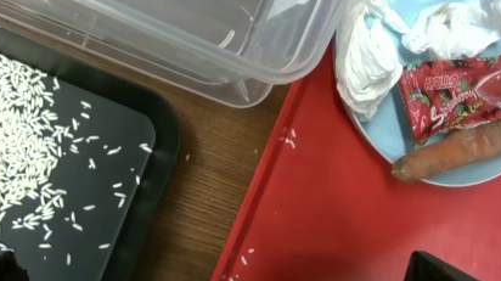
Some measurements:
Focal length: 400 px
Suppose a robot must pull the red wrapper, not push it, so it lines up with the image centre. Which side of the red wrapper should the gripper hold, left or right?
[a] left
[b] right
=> a
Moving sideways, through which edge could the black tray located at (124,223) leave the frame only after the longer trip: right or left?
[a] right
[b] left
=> a
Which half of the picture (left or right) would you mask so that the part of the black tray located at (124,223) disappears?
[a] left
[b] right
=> a
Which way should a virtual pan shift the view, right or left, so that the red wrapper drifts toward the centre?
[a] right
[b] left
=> a
